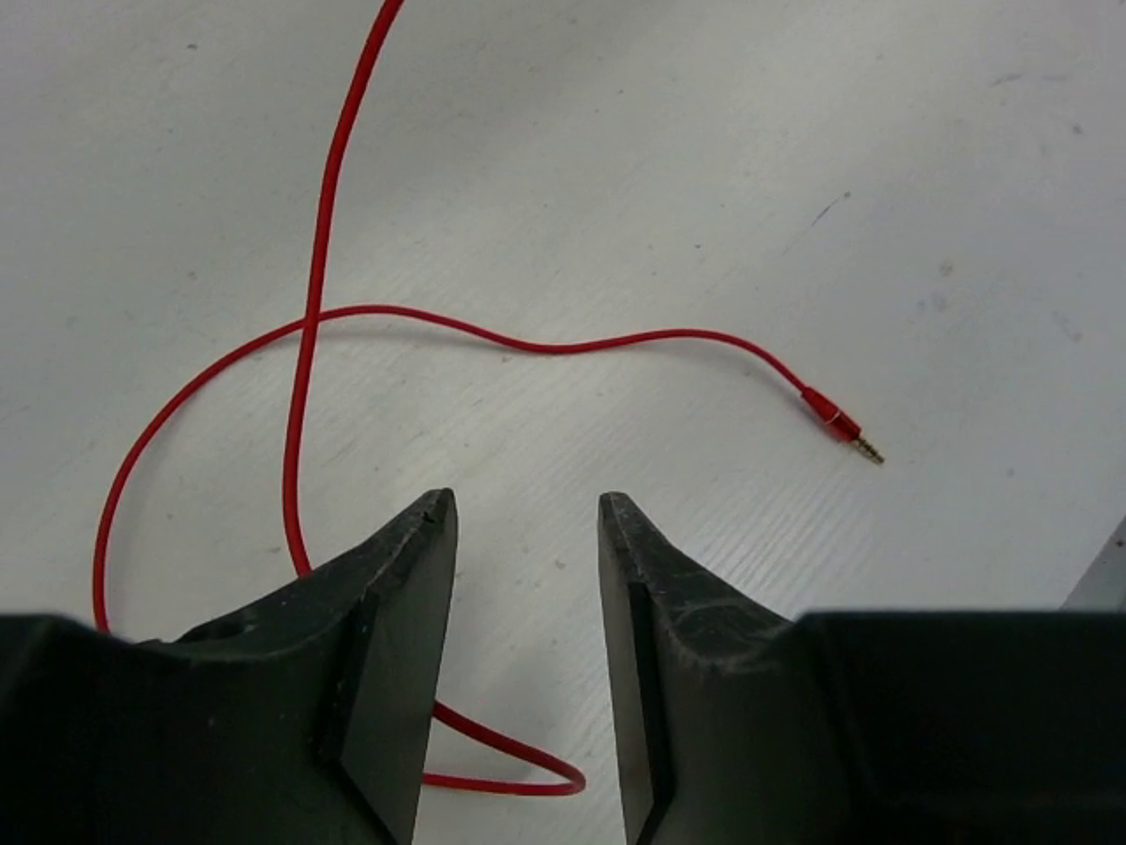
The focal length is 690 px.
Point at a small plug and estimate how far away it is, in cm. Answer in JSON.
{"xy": [841, 426], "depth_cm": 24.0}
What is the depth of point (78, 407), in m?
0.220
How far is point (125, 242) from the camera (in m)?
0.236
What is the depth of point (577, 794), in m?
0.206
